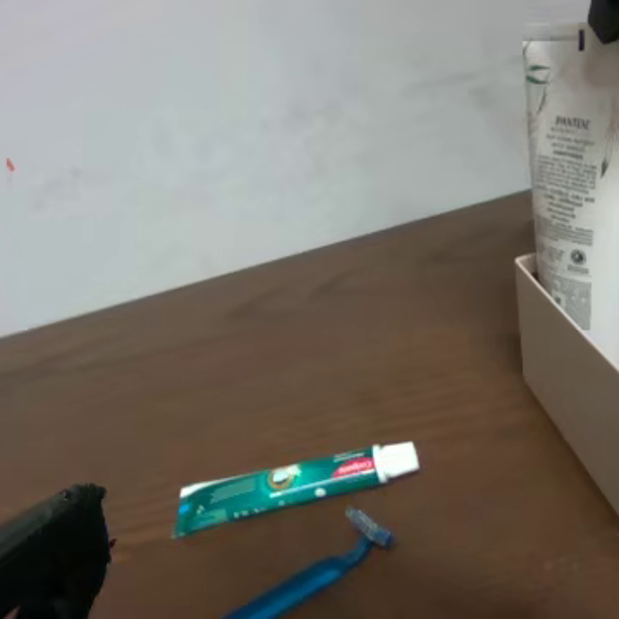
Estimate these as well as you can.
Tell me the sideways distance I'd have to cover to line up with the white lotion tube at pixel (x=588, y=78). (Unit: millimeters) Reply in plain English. The side-to-side move that centers the gripper on the white lotion tube at pixel (x=588, y=78) is 92 mm to the right.
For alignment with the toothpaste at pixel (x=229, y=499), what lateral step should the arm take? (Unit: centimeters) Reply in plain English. Seen from the wrist camera, the toothpaste at pixel (x=229, y=499) is offset from the fingertips by 7.6 cm to the left.
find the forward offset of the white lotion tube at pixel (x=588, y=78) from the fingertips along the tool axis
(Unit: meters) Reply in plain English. Only counting the approach direction, the white lotion tube at pixel (x=588, y=78) is forward of the fingertip plane by 0.173 m.
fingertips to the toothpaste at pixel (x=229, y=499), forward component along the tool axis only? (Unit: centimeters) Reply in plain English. Measured along the approach axis, the fingertips are short of the toothpaste at pixel (x=229, y=499) by 17.0 cm.
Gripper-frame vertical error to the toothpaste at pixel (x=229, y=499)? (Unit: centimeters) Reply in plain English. For the arm to point straight at the toothpaste at pixel (x=229, y=499), its up/down shift in the gripper's own frame is 16.7 cm down.
